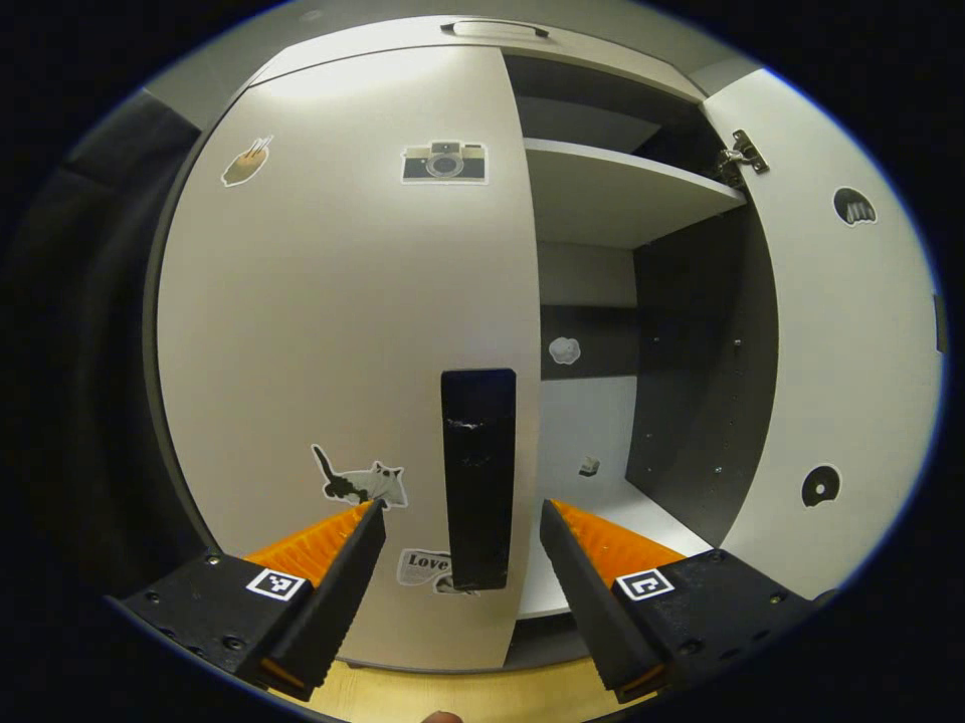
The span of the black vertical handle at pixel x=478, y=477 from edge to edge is 3 centimetres.
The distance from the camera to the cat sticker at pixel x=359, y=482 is 16 centimetres.
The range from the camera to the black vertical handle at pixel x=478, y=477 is 13 centimetres.
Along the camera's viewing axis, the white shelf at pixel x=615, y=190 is 24 centimetres out.
